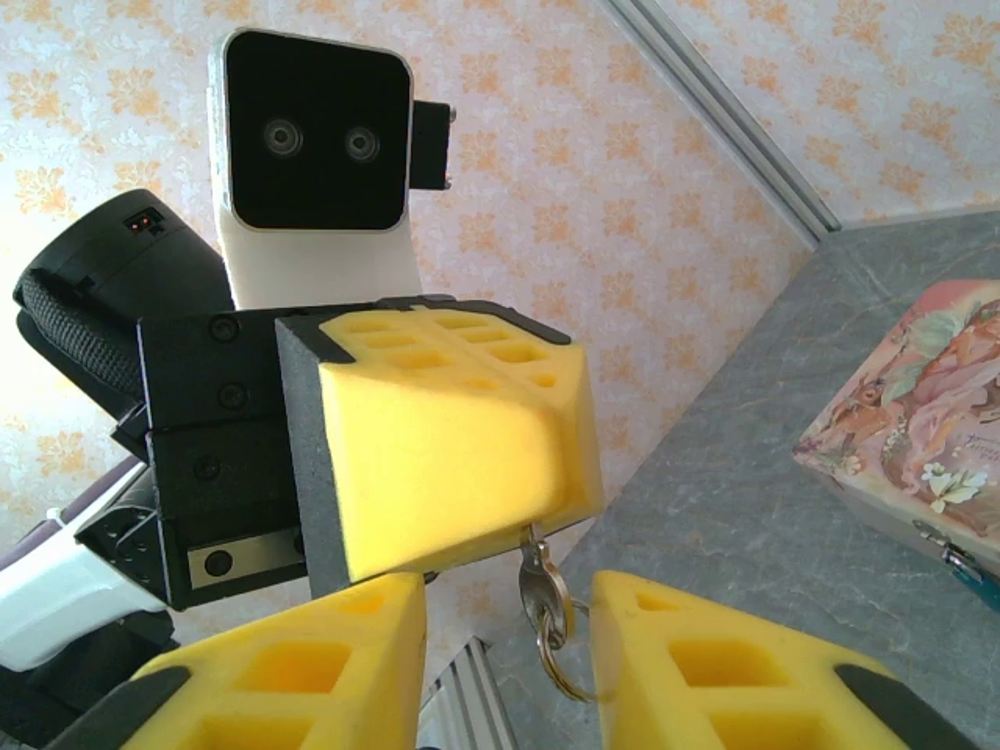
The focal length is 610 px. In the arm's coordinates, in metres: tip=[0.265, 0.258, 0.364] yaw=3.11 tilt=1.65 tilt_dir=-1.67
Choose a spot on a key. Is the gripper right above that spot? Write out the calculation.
Key: at (541, 591)
Going straight down, the gripper lands at: (508, 599)
Gap right in the image ≈ 0.005 m
Gap up in the image ≈ 0.000 m
Image right, in the arm's axes = (cos(yaw), sin(yaw)) = (cos(3.11), sin(3.11)) = (-1.000, 0.032)
Image up, in the arm's axes = (-sin(yaw), cos(yaw)) = (-0.032, -1.000)
Move = gap right × image right + gap up × image up = 0.005 × (-1.000, 0.032) + 0.000 × (-0.032, -1.000) = (-0.005, 0.000) m
Goal = tip + move = (0.265, 0.258) + (-0.005, 0.000) = (0.260, 0.258) m
Length of the move = √((-0.005)² + 0.000²) = 0.005 m
Lined up (within 0.02 m)? 0.005 < 0.02, so yes
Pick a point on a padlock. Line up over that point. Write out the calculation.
Padlock: at (972, 566)
Going straight down, the gripper lands at: (508, 599)
Gap right in the image ≈ 0.074 m
Gap up in the image ≈ 0.204 m
Image right, in the arm's axes = (cos(yaw), sin(yaw)) = (cos(3.11), sin(3.11)) = (-1.000, 0.032)
Image up, in the arm's axes = (-sin(yaw), cos(yaw)) = (-0.032, -1.000)
Move = gap right × image right + gap up × image up = 0.074 × (-1.000, 0.032) + 0.204 × (-0.032, -1.000) = (-0.081, -0.202) m
Goal = tip + move = (0.265, 0.258) + (-0.081, -0.202) = (0.184, 0.056) m
Length of the move = √((-0.081)² + (-0.202)²) = 0.218 m
Lined up already (within 0.02 m)? 0.218 ≥ 0.02, so no
